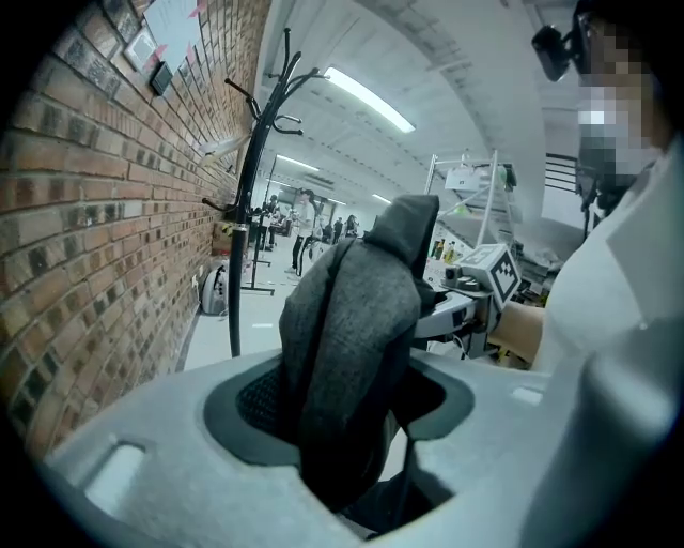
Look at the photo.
estimated 3D distance, the spot at column 363, row 163 to the spot at column 399, row 218: 444 cm
the spot at column 363, row 163 observed depth: 358 cm
closer to viewer the spot at column 439, row 326 vs the spot at column 211, row 337: the spot at column 439, row 326
the spot at column 360, row 150 z distance from camera: 303 cm
farther-by the spot at column 192, row 290 vs the spot at column 345, row 397: 96 cm
camera range to the spot at column 399, row 218: 10 cm
